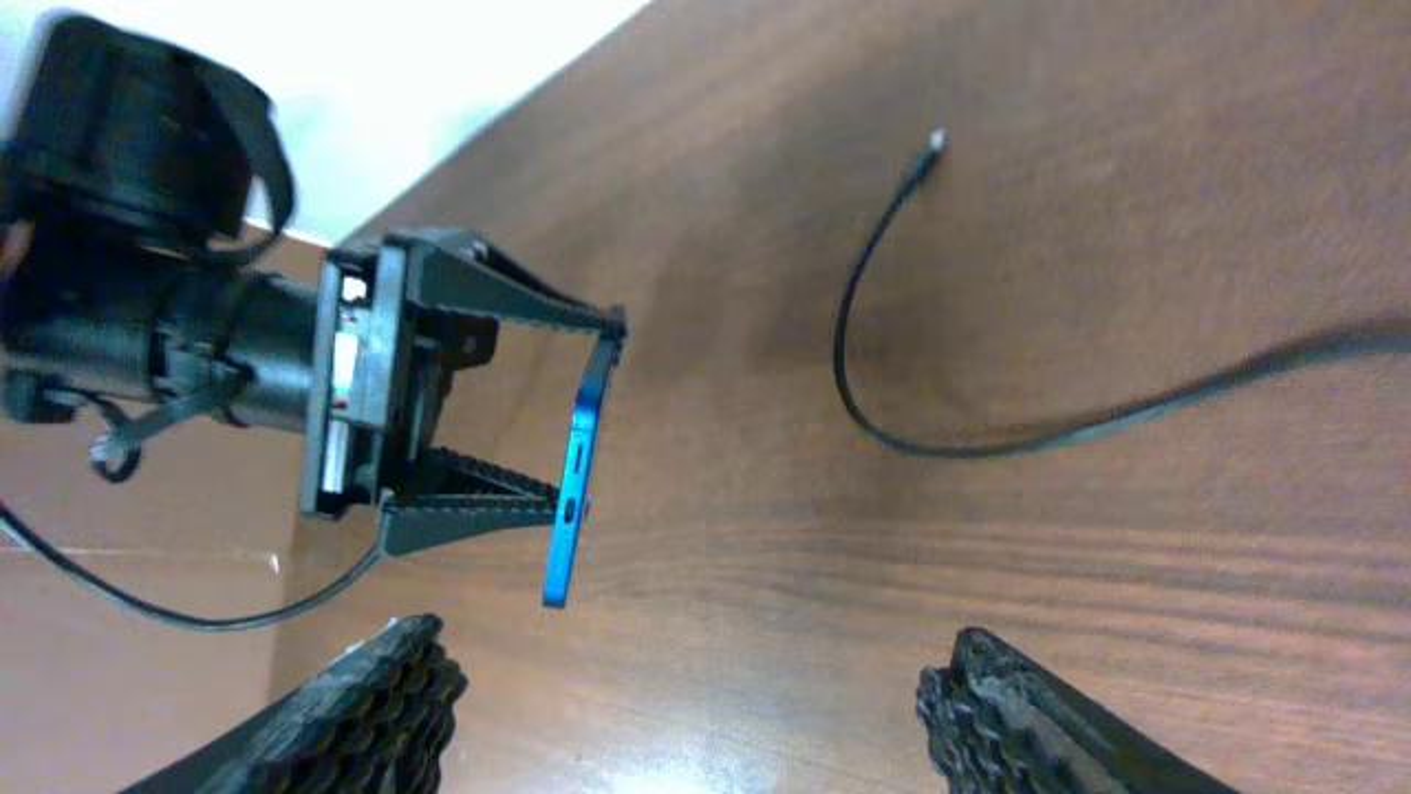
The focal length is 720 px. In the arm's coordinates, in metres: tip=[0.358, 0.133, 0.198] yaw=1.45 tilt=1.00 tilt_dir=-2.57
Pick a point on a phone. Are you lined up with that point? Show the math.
Phone: pixel (569, 517)
Going straight down, the gripper lands at: (1139, 621)
Offset right in the picture ≈ -0.132 m
Offset up in the picture ≈ 0.033 m
Picture right, in the arm's axes = (cos(yaw), sin(yaw)) = (cos(1.45), sin(1.45)) = (0.121, 0.993)
Picture up, in the arm's axes = (-sin(yaw), cos(yaw)) = (-0.993, 0.121)
Move = offset right × picture right + offset up × picture up = -0.132 × (0.121, 0.993) + 0.033 × (-0.993, 0.121) = (-0.049, -0.127) m
Target = tip + move = (0.358, 0.133) + (-0.049, -0.127) = (0.309, 0.006) m
Length of the move = √((-0.049)² + (-0.127)²) = 0.136 m
Lined up (within 0.02 m)? 0.136 ≥ 0.02, so no
